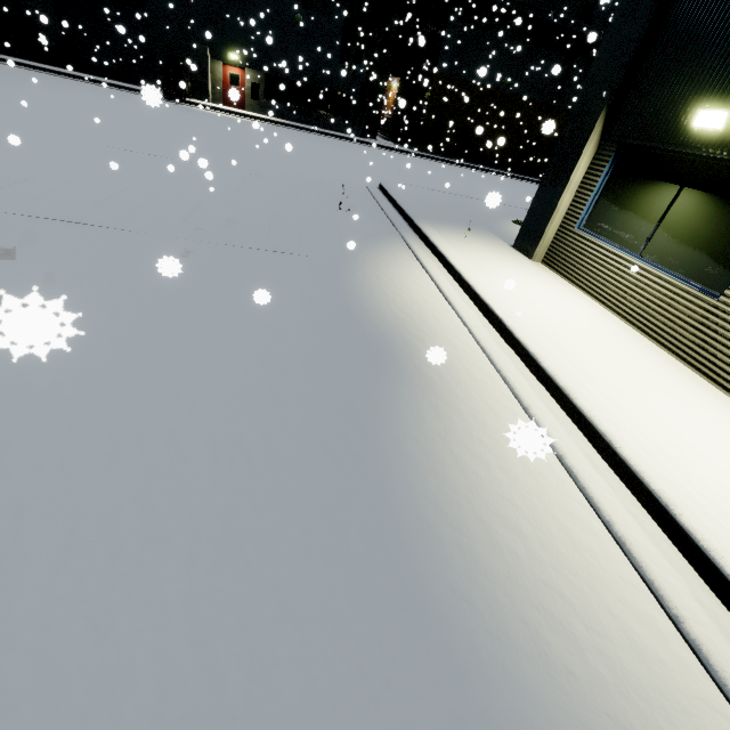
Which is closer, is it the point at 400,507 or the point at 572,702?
the point at 572,702

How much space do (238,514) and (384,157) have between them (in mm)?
23736

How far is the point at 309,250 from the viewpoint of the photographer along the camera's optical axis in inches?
255

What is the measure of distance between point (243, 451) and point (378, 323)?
103 inches

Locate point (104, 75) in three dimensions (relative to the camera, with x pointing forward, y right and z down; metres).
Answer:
(23.81, -17.00, -18.86)

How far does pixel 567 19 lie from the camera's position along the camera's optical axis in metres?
24.5

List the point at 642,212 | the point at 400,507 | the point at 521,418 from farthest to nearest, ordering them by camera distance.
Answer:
the point at 642,212
the point at 521,418
the point at 400,507

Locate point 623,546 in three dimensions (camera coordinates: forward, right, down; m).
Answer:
(2.67, 1.89, 1.33)

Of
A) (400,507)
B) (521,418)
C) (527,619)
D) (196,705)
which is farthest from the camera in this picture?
(521,418)

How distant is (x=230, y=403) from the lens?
10.1 feet

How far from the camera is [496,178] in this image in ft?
85.6

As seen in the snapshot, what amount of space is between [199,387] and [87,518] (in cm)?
127

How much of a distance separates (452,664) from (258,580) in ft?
3.67

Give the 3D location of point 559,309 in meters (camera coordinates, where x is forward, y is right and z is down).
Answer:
(5.85, 3.12, -0.89)

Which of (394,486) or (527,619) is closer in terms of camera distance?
(527,619)

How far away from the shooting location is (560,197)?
24.0 feet

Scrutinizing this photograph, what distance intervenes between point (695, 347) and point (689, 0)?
5.15m

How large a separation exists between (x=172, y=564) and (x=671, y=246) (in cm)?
723

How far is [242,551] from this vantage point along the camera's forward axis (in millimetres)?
2137

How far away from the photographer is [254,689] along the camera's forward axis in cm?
167

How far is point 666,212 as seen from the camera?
5562mm

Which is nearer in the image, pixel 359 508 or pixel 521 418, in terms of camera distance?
pixel 359 508

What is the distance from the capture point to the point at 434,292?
605 cm
